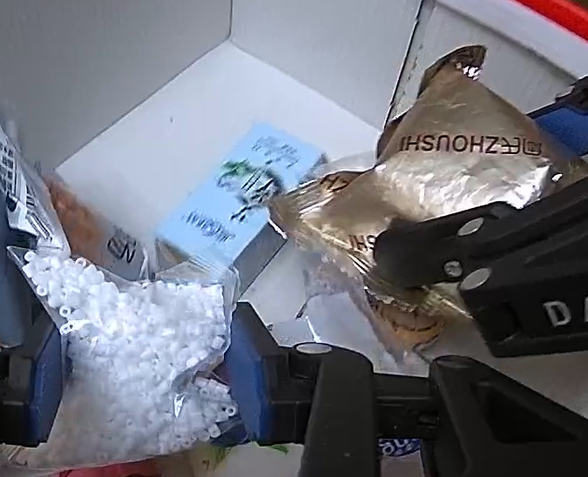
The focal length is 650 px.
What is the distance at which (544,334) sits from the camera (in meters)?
0.12

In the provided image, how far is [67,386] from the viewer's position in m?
0.14

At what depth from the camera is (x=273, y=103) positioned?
317 millimetres

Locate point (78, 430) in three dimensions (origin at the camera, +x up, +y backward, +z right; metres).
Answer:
(-0.043, -0.134, -0.045)

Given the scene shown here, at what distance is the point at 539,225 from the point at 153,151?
19.5 cm

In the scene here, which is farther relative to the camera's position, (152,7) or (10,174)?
(152,7)

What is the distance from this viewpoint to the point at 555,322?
0.396 ft

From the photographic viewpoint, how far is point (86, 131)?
10.95 inches

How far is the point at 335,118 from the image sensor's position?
1.038ft

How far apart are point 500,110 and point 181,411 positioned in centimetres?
13.0

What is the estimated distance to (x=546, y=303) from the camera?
120 millimetres

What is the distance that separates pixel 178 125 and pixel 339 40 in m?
0.09

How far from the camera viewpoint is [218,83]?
0.32 m

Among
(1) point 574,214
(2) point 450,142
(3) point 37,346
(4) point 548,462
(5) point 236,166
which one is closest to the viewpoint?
(4) point 548,462

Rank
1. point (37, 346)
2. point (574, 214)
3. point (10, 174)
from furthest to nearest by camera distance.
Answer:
point (10, 174), point (574, 214), point (37, 346)

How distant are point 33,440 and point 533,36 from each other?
21.8 cm

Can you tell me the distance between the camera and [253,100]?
0.32m

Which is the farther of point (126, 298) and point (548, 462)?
point (126, 298)

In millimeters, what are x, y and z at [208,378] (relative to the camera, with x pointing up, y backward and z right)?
(-32, -147, -19)

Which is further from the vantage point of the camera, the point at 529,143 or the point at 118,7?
the point at 118,7

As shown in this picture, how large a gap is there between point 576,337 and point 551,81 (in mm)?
152

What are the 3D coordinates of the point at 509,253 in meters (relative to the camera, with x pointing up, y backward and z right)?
(-0.004, -0.144, 0.050)

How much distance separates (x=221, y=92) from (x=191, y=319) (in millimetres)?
192
